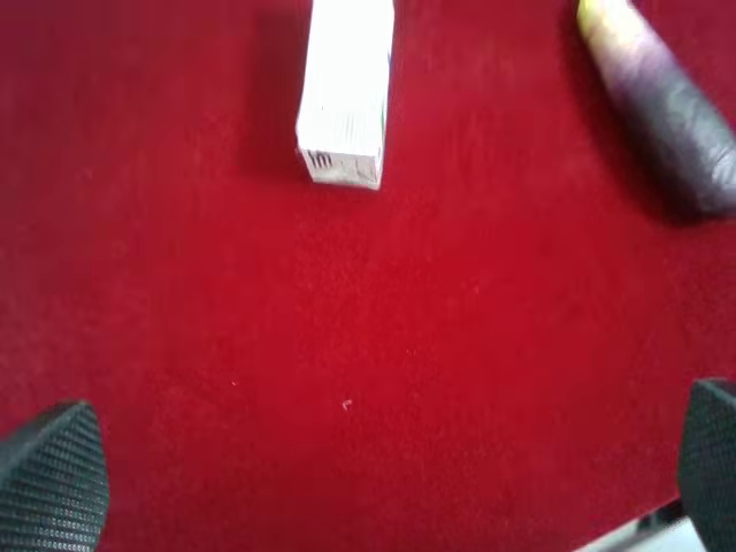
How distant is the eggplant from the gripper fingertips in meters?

approx. 0.329m

